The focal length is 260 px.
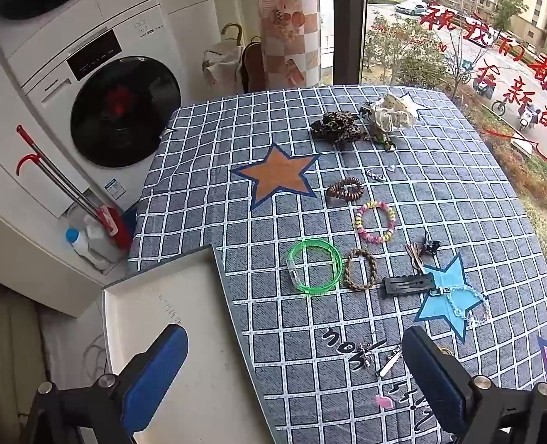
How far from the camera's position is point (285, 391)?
0.862 feet

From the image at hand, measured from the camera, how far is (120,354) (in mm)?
307

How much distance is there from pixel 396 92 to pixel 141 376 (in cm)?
74.1

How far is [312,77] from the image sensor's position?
0.754m

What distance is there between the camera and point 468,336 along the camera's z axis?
253 mm

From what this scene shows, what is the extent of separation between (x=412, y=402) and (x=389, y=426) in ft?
0.137

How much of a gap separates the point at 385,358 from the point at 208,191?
38.7cm

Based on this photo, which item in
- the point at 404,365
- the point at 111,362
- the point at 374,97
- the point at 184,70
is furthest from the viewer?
the point at 184,70

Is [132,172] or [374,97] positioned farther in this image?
[132,172]

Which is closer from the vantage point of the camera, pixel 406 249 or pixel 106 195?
pixel 406 249

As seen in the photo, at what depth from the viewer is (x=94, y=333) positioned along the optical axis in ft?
2.957

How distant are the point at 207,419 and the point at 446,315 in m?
0.353

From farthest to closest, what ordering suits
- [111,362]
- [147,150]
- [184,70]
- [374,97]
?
[147,150]
[184,70]
[374,97]
[111,362]

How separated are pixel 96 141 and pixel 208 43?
62.9 cm

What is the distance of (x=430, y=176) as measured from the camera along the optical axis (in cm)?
40.3

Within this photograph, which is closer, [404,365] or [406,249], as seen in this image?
[404,365]

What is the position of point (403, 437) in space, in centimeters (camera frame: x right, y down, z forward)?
(15.9, 26.3, 20.1)

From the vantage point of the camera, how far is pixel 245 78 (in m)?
0.863

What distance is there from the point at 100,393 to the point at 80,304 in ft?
4.216

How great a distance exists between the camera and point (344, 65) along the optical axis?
0.857 meters

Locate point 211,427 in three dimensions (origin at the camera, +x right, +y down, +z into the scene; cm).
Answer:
(-8.6, 25.7, 24.3)

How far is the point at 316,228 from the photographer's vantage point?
37.7 cm

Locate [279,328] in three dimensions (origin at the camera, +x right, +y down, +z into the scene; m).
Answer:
(0.007, 0.137, 0.308)
